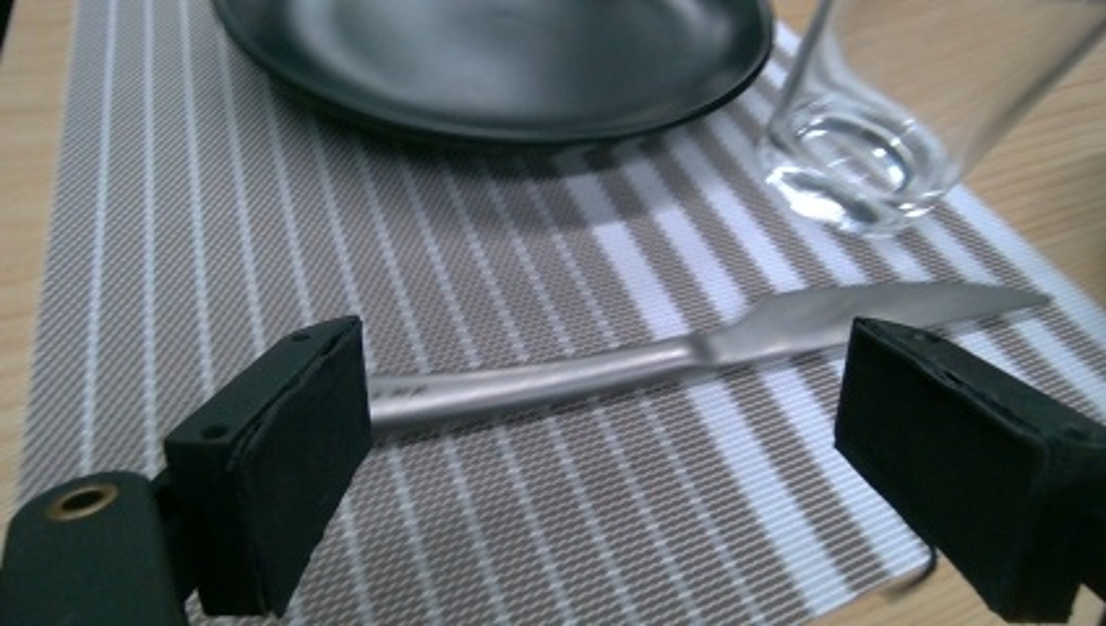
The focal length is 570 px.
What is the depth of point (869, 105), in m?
0.164
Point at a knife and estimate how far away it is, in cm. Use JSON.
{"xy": [796, 322], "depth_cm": 16.8}
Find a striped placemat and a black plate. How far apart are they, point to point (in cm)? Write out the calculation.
Striped placemat: at (661, 504), depth ≈ 13.3 cm
Black plate: at (494, 71), depth ≈ 21.9 cm
Difference in the image plane ≈ 14.7 cm
Depth difference = 21.9 − 13.3 = 8.6 cm
Distance = √(difference in the image plane² + depth difference²) = √(14.7² + 8.6²) = 17.0 cm
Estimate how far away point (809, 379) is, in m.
0.158
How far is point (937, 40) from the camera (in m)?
0.143
